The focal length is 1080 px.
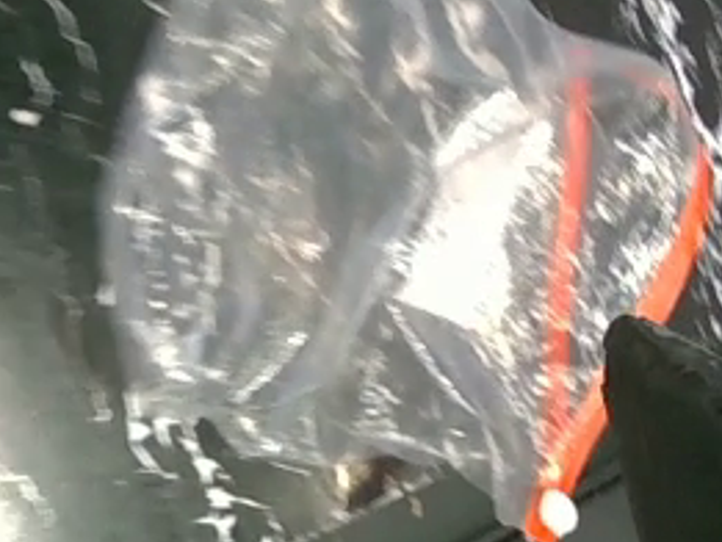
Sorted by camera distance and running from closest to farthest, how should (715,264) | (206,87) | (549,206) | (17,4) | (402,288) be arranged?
(17,4) → (206,87) → (402,288) → (549,206) → (715,264)

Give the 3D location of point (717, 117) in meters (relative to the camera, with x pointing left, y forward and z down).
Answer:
(-0.203, 0.620, -0.088)

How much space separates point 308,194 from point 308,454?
11.1cm

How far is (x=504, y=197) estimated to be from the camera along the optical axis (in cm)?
53.0

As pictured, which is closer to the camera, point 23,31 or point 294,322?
point 23,31

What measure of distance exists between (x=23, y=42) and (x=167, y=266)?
4.14 inches

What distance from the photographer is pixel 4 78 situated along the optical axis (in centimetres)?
40.7

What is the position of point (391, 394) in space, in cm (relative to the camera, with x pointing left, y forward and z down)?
(-1.3, 48.1, 5.4)

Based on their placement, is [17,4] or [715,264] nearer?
[17,4]

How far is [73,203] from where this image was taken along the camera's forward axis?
16.37 inches

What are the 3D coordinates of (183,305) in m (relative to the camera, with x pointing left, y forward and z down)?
(0.072, 0.436, 0.014)

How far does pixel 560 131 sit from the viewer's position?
54.9cm

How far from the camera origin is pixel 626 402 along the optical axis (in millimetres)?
144

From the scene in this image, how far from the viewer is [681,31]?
0.614m

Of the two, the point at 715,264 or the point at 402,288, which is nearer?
the point at 402,288

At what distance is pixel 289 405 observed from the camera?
17.91 inches

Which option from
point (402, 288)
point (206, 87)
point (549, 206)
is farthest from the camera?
point (549, 206)

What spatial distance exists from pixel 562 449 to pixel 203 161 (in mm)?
187

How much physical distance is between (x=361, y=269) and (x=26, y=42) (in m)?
0.173

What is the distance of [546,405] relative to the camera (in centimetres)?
46.3

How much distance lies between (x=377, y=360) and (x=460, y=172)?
102 millimetres

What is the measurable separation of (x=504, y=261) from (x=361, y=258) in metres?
0.081

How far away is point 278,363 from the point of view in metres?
0.455
